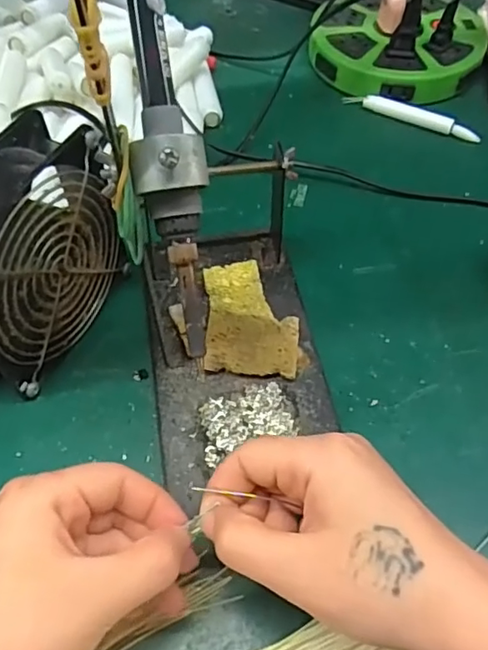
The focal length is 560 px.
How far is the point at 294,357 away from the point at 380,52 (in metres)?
0.312

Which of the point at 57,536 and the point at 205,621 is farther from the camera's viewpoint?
the point at 205,621

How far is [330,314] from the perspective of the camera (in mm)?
370

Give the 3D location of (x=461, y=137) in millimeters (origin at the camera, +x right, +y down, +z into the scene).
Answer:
(181, -156, 464)

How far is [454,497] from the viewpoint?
11.86 inches

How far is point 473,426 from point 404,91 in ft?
0.980

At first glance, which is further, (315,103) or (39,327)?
(315,103)

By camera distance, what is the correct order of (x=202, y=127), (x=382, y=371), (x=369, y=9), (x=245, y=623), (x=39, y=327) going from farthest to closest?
(x=369, y=9) > (x=202, y=127) > (x=382, y=371) > (x=39, y=327) > (x=245, y=623)

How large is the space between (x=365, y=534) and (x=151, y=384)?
0.175 meters

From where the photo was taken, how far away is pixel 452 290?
38.1 centimetres

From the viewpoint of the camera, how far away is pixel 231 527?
0.218 m

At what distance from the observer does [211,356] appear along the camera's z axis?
0.328m

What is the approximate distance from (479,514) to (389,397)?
0.262ft

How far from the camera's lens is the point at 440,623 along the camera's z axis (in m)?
0.193

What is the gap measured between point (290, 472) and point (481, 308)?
216 mm

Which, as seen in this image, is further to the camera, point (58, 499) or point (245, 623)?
point (245, 623)

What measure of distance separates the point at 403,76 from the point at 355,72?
0.040 m

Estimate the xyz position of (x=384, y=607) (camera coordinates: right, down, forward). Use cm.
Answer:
(4.9, 9.9, 19.4)

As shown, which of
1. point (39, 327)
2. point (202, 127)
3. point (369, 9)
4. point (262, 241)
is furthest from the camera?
point (369, 9)

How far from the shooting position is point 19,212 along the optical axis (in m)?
0.269

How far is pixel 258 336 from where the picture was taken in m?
0.334

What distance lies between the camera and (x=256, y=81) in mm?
517

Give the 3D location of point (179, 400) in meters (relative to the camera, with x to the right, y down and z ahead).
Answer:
(-0.037, 0.044, 0.323)
